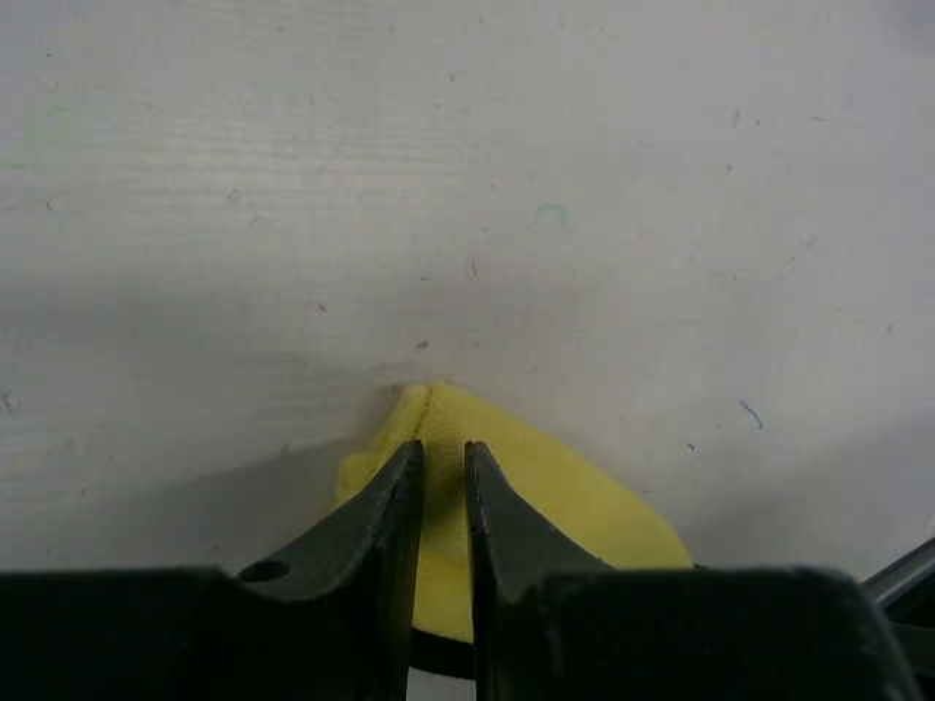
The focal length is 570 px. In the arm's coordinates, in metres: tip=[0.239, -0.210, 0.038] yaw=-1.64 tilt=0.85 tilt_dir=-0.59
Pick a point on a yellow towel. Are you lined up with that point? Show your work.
Yellow towel: pixel (599, 514)
Where the gripper would land if lowered vertically: (408, 428)
Offset right in the picture ≈ 0.065 m
Offset up in the picture ≈ -0.036 m
Picture right, in the arm's axes = (cos(yaw), sin(yaw)) = (cos(-1.64), sin(-1.64)) = (-0.069, -0.998)
Picture up, in the arm's axes = (-sin(yaw), cos(yaw)) = (0.998, -0.069)
Move = offset right × picture right + offset up × picture up = 0.065 × (-0.069, -0.998) + (-0.036) × (0.998, -0.069) = (-0.040, -0.062) m
Target = tip + move = (0.239, -0.210) + (-0.040, -0.062) = (0.199, -0.272) m
Distance to move = √((-0.040)² + (-0.062)²) = 0.074 m
Lined up (within 0.02 m)? 0.074 ≥ 0.02, so no
